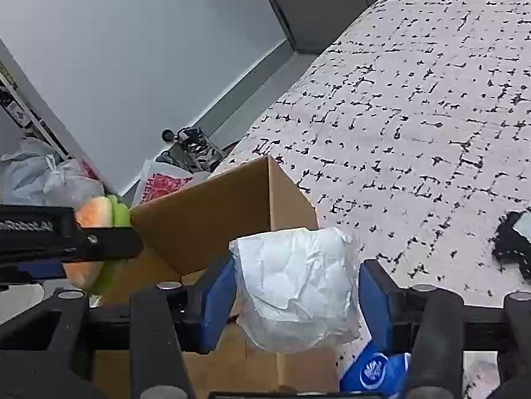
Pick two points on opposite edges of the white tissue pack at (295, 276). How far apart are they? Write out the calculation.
True size: about 3.9 cm
Edges: (290, 229), (303, 350)
Apparent size = sqrt((303 - 290)^2 + (350 - 229)^2) = 122 px
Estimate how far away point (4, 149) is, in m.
2.08
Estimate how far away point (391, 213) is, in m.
0.38
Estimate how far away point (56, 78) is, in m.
1.21
